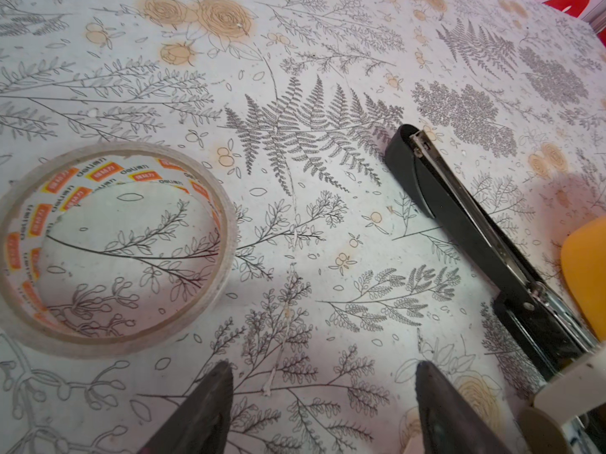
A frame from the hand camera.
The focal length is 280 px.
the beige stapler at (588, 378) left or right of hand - Right
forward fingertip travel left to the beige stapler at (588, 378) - 3 cm
